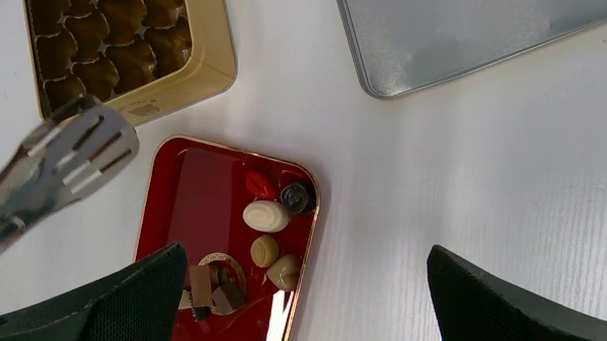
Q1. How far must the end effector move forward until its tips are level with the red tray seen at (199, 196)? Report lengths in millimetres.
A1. 156 mm along the approach axis.

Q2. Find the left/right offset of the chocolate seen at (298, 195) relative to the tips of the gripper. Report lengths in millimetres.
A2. Looks like 9 mm left.

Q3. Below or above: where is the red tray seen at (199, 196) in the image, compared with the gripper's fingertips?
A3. In the image, the red tray seen at (199, 196) is above the gripper's fingertips.

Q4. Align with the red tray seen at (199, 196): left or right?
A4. The answer is left.

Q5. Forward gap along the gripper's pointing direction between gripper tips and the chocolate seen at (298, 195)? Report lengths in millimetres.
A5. Close to 122 mm.

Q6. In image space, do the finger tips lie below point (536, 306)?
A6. No.

